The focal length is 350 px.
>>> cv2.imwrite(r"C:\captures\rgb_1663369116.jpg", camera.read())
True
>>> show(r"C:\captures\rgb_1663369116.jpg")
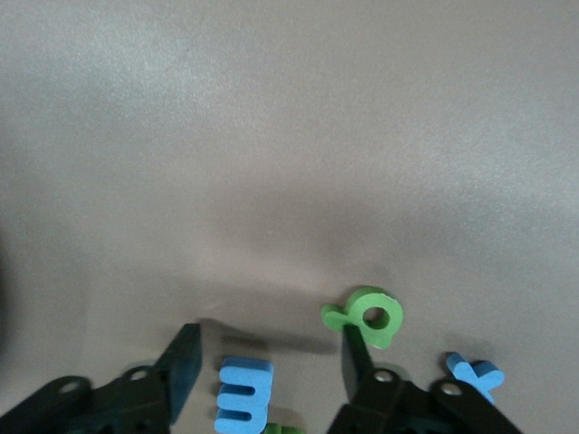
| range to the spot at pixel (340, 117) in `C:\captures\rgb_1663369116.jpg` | 14.2 centimeters |
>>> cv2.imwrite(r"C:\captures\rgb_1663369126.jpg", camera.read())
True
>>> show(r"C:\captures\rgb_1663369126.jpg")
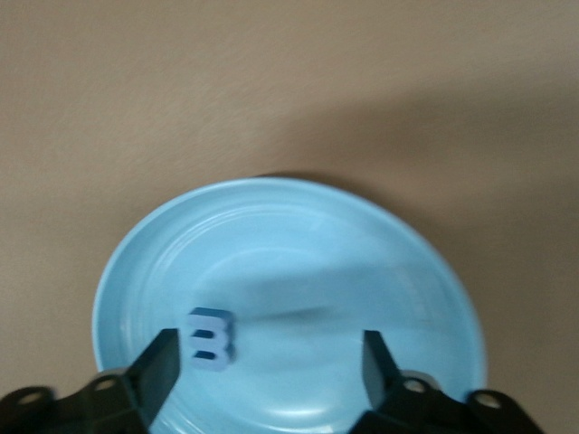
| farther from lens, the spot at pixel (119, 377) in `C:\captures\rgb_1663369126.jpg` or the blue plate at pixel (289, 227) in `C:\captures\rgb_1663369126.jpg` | the blue plate at pixel (289, 227) in `C:\captures\rgb_1663369126.jpg` |
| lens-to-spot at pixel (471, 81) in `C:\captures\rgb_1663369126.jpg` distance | 15.3 centimeters |
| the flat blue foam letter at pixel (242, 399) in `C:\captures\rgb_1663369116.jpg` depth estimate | 16.0 centimeters |
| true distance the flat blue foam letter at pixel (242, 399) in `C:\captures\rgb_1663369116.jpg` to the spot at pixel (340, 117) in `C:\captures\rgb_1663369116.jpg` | 13.2 centimeters |
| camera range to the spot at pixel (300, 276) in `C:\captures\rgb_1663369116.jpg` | 15.6 centimeters |
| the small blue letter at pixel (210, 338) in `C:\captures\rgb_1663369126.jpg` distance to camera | 19.6 centimeters |
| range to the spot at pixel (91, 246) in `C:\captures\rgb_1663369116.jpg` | 15.3 centimeters |
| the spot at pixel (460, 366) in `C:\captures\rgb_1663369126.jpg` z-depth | 16.7 centimeters |
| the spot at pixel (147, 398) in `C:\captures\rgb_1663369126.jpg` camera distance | 11.9 centimeters |
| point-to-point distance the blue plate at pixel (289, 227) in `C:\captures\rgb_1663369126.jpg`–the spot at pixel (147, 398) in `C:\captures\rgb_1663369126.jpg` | 9.6 centimeters |
